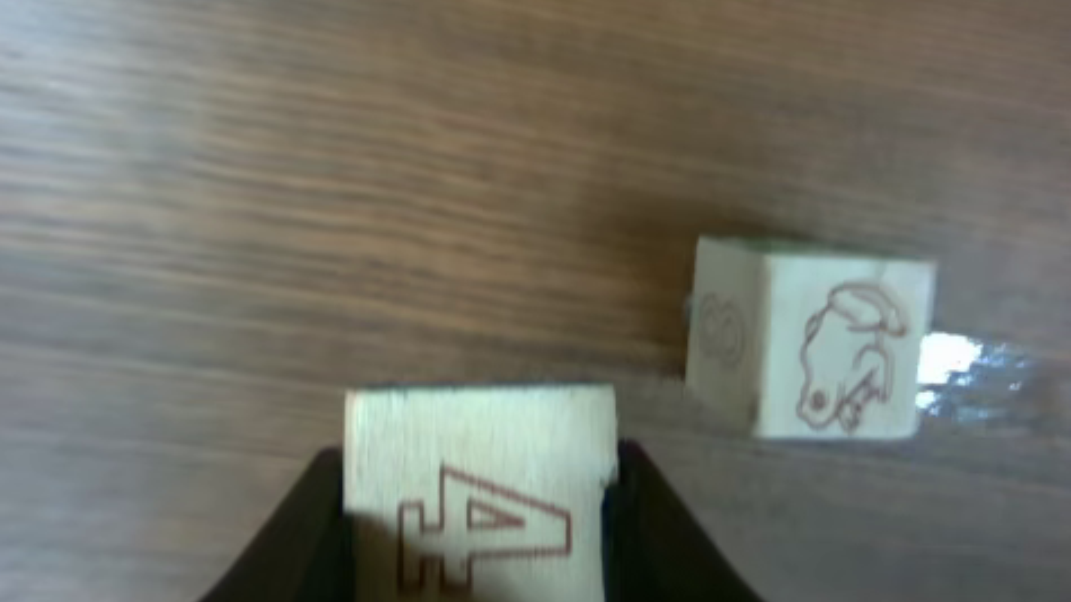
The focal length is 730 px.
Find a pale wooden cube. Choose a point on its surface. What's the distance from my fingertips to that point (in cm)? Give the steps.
Where the fingertips would meet: at (475, 488), depth ~ 9.5 cm
Pale wooden cube: at (810, 316), depth ~ 11.7 cm
Ahead = object depth - fingertip depth = 11.7 - 9.5 = 2.2 cm
Right of the fingertips ~ 5.3 cm
Down from the fingertips ~ -2.0 cm
Distance = sqrt(ahead**2 + right**2 + down**2) = sqrt(2.2**2 + 5.3**2 + (-2.0)**2) = 6.1 cm
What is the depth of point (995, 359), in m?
0.154
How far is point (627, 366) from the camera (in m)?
0.146
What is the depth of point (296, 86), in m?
0.135
